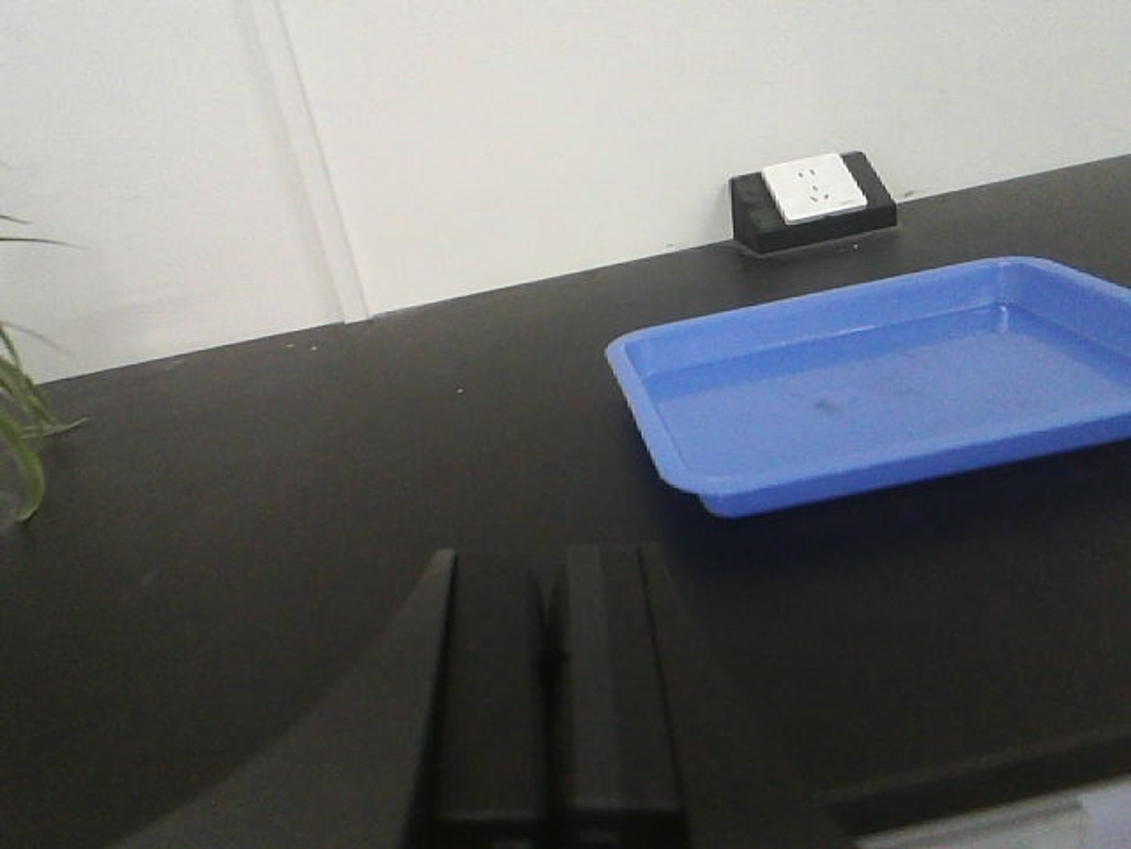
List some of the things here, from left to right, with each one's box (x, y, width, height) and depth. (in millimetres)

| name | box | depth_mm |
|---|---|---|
| blue plastic tray | [606, 258, 525, 258] | 563 |
| black power outlet box | [730, 152, 168, 103] | 892 |

